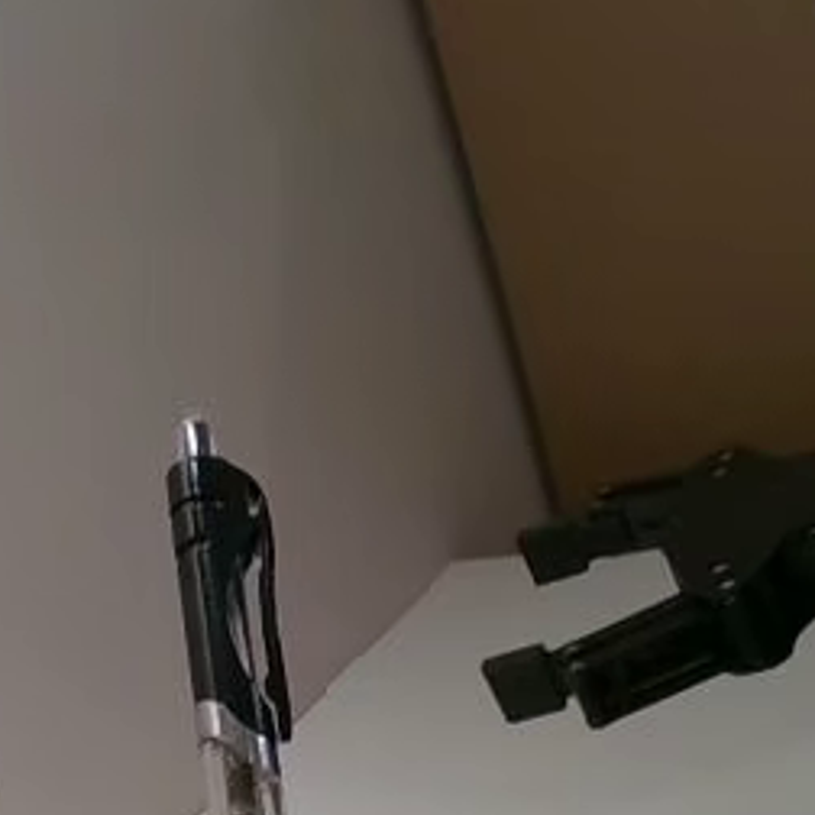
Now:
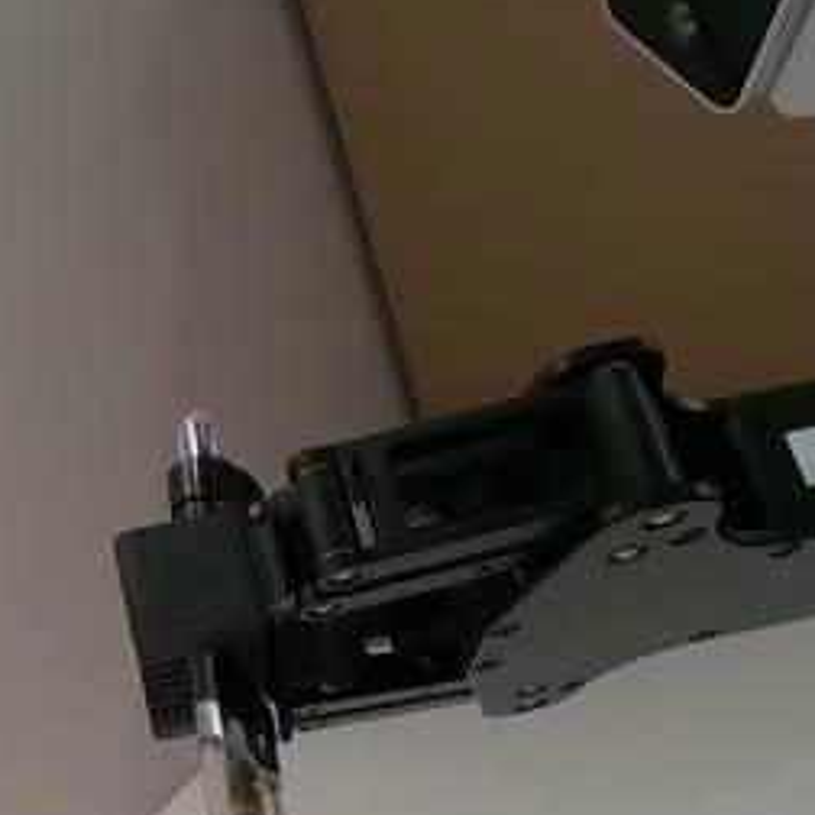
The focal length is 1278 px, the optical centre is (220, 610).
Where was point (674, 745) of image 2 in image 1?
[770, 697]
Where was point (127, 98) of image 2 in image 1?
[239, 64]
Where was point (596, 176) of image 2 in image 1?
[705, 134]
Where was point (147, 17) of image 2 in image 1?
out of view
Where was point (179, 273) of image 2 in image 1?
[287, 235]
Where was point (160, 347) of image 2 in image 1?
[268, 307]
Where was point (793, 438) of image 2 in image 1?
moved
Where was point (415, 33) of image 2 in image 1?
out of view
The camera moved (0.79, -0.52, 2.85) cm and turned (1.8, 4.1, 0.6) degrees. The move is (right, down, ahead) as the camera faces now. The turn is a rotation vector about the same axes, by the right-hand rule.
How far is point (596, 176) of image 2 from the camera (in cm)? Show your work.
In image 1: (705, 134)
Lens distortion: small
Without the rotation = (705, 134) rotated by (-1.8, -4.1, -0.6) degrees = (594, 185)
Parallax in y = 185 − 176 = 9 px, too small to triangulate
Estimated depth ≈ 79.6 cm
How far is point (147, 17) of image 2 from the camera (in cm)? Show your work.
In image 1: out of view, so can't triangulate
Estimated depth ≈ 77.2 cm
